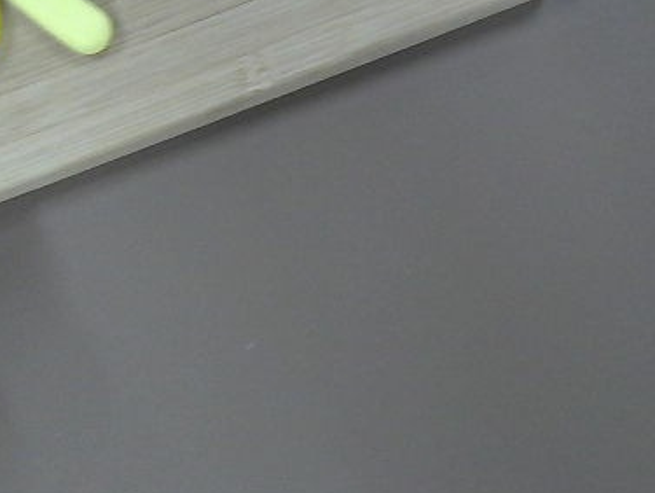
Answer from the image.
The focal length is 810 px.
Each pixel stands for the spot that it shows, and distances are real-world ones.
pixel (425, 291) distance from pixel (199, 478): 6in
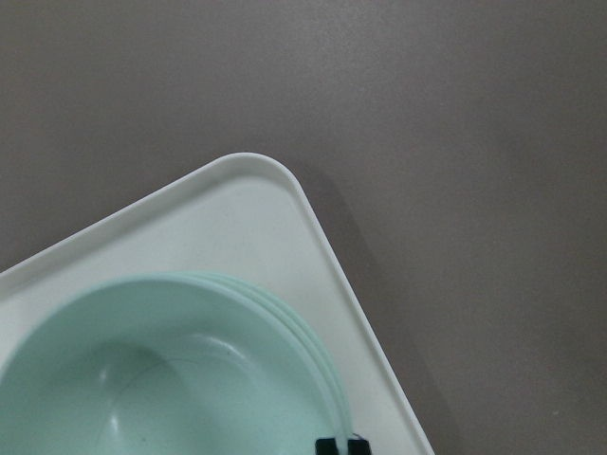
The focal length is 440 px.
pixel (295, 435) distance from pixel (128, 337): 4in
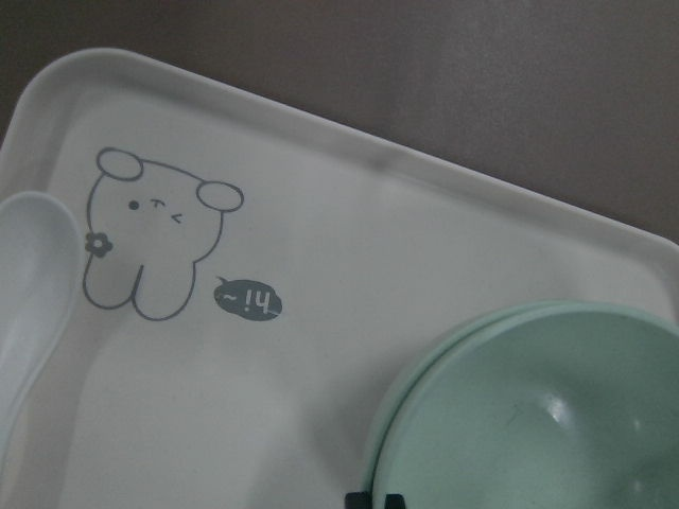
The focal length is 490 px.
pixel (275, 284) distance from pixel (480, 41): 6in
